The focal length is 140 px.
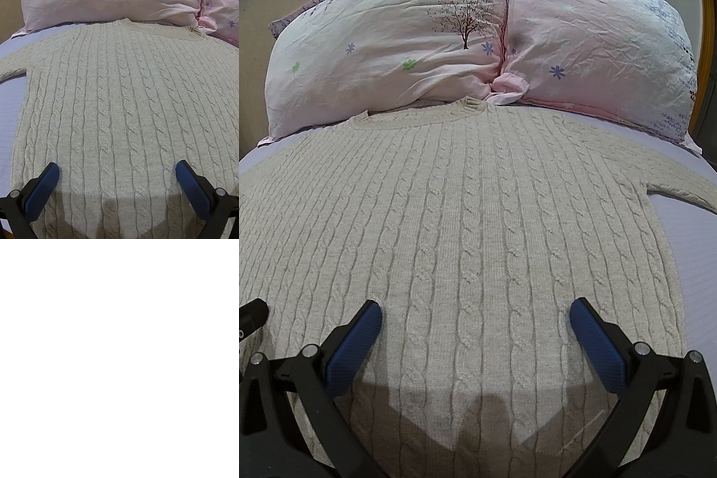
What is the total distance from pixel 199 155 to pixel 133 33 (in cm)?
25.2

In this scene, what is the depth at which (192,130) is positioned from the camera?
0.136 metres

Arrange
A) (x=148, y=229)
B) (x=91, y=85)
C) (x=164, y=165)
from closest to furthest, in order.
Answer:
(x=148, y=229) < (x=164, y=165) < (x=91, y=85)

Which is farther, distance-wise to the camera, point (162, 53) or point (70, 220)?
point (162, 53)

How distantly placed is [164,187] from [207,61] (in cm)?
23.3

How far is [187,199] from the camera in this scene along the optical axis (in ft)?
0.328

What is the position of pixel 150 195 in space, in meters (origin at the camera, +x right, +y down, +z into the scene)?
(0.027, 0.064, 0.104)

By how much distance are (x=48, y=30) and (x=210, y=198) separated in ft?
1.459

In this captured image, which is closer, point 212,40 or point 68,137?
point 68,137

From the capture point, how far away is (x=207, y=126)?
0.139 meters

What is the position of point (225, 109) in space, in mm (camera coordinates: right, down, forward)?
(144, -14, 151)

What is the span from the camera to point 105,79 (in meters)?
0.174

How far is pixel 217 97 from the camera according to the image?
0.531 ft

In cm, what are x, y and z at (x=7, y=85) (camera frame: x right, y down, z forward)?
(-19.1, -6.0, 17.9)

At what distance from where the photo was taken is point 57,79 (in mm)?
174

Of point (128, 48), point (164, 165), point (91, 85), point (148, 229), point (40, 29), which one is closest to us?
point (148, 229)

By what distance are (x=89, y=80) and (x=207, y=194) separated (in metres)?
0.171

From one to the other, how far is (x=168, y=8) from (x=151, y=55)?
0.191 metres

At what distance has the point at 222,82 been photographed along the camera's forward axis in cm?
18.0

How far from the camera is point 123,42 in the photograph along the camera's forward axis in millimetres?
226

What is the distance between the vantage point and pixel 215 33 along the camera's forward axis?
29.3cm

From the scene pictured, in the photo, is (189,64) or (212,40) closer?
(189,64)

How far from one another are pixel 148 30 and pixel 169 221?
331 millimetres
